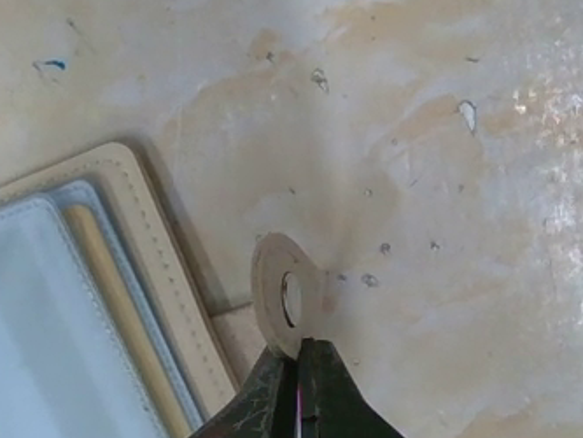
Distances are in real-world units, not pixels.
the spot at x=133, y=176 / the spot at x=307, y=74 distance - 4 centimeters.
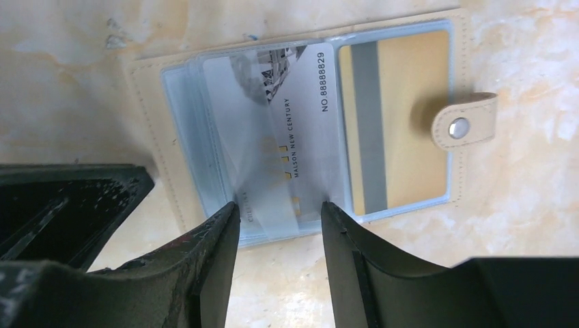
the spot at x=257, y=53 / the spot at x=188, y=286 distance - 10 centimeters.
